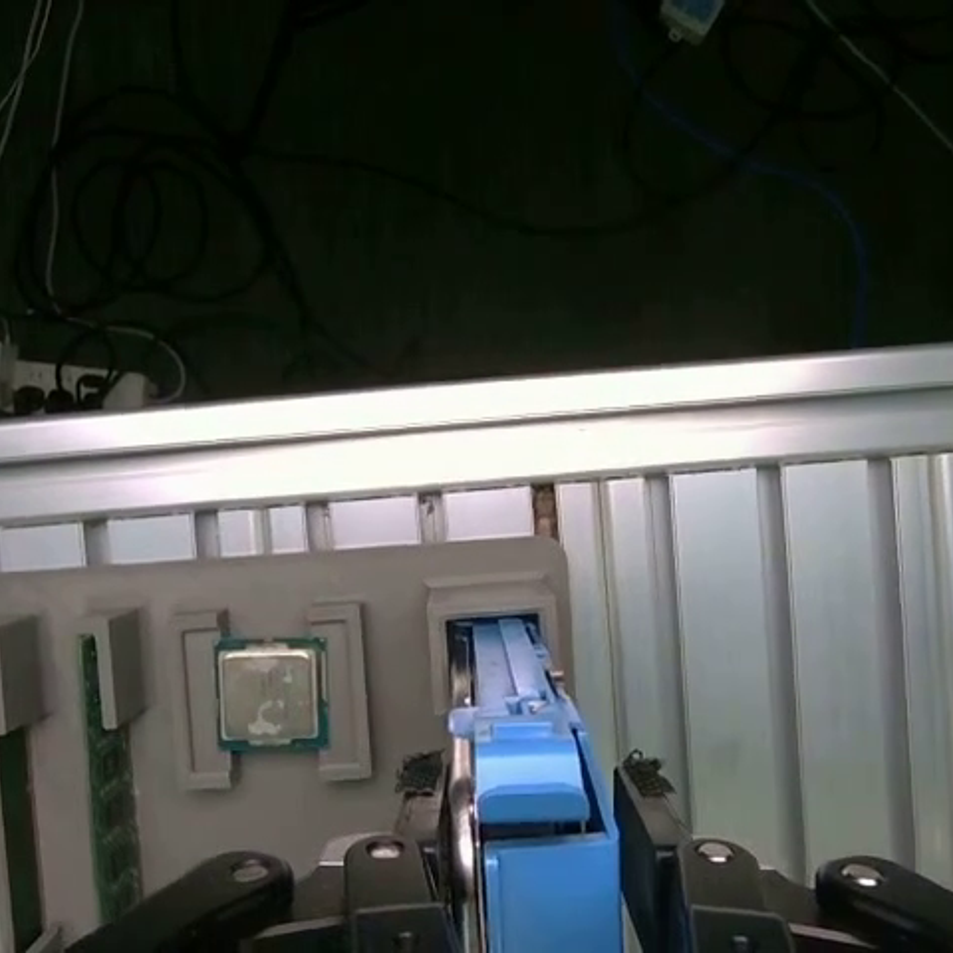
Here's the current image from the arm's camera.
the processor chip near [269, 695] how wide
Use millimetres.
36 mm
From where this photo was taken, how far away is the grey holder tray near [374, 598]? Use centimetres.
26.7 cm
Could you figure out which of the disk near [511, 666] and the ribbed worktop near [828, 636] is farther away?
the ribbed worktop
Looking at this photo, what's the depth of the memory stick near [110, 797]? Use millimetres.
251 mm
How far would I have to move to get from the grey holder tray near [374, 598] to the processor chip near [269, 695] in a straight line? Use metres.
0.046 m
